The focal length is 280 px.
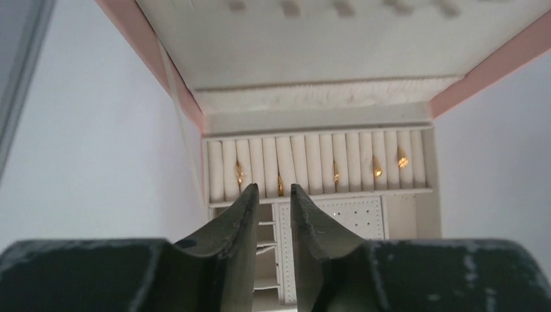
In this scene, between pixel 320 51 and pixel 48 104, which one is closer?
pixel 320 51

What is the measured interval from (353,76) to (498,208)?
29.5 cm

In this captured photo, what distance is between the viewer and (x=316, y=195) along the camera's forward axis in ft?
0.876

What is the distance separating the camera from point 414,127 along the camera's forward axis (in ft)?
0.883

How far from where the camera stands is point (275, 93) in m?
0.228

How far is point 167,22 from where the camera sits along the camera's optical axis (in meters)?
0.143

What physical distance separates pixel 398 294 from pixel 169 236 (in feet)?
1.124

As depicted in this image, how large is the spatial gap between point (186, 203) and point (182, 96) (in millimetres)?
171

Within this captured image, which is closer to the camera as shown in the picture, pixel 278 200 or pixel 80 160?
pixel 278 200

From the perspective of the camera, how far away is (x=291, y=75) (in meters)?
0.207

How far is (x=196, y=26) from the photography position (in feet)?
0.485

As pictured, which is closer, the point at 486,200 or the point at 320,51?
the point at 320,51

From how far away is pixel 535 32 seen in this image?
0.541ft

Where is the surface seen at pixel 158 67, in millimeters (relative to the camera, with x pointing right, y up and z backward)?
(-68, 52, -160)

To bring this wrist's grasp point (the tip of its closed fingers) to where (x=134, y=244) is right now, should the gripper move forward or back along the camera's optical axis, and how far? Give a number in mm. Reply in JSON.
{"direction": "back", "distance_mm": 113}

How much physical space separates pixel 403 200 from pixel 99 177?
354 millimetres

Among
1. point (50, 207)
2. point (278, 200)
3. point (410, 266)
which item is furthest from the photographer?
point (50, 207)

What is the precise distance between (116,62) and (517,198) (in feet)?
1.747

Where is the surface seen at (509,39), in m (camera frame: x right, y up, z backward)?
(0.149, 0.076, -0.178)

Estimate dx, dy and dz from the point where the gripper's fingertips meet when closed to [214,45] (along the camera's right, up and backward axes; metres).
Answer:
(-0.035, 0.084, -0.016)

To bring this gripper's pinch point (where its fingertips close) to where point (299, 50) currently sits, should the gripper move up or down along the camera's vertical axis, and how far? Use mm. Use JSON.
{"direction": "up", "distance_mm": 85}

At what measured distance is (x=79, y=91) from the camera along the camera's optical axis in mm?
333

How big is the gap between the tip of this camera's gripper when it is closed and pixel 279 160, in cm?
12.7

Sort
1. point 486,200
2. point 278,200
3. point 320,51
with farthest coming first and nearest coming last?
point 486,200, point 278,200, point 320,51

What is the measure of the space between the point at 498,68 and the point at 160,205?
350mm

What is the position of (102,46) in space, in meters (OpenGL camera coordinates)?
(-0.211, 0.134, -0.336)

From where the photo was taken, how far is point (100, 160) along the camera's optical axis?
332 mm
